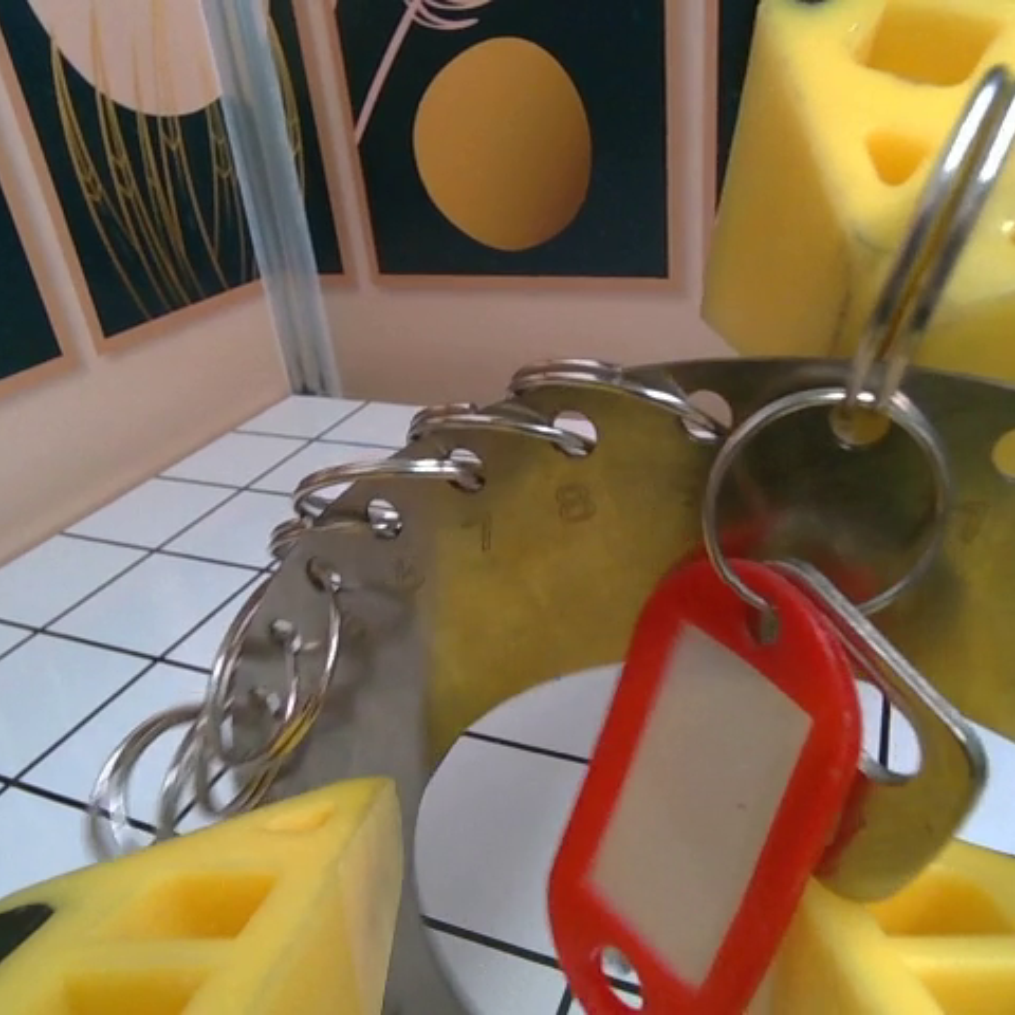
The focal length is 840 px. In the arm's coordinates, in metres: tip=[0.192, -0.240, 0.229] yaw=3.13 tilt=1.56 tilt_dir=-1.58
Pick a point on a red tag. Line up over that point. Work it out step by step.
Red tag: pixel (707, 815)
Spot straight below the gripper: (562, 816)
Offset right in the image ≈ 0.013 m
Offset up in the image ≈ -0.018 m
Image right, in the arm's axes = (cos(yaw), sin(yaw)) = (cos(3.13), sin(3.13)) = (-1.000, 0.012)
Image up, in the arm's axes = (-sin(yaw), cos(yaw)) = (-0.012, -1.000)
Move = offset right · image right + offset up · image up = 0.013 · (-1.000, 0.012) + (-0.018) · (-0.012, -1.000) = (-0.013, 0.018) m
Target = tip + move = (0.192, -0.240) + (-0.013, 0.018) = (0.179, -0.222) m
Distance to move = √((-0.013)² + 0.018²) = 0.022 m
Lined up before moving (within 0.02 m)? 0.022 ≥ 0.02, so no
